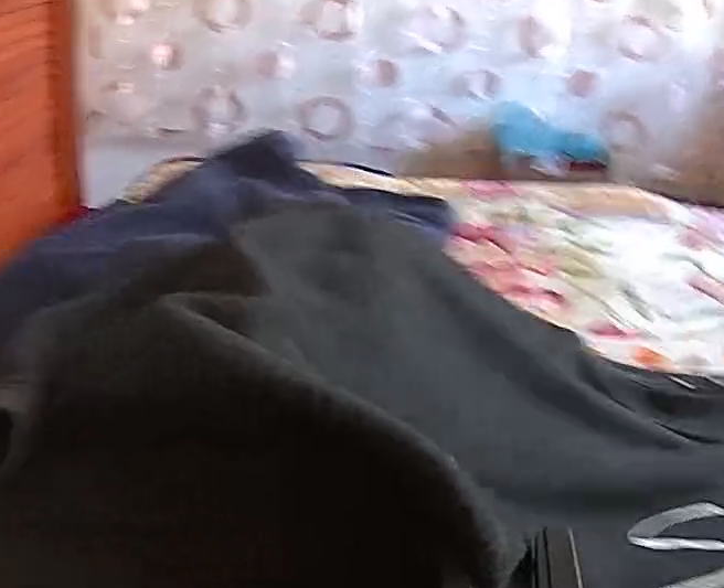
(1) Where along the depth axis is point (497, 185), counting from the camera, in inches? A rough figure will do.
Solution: 55 in
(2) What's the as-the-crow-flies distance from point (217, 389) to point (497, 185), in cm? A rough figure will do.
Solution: 131 cm
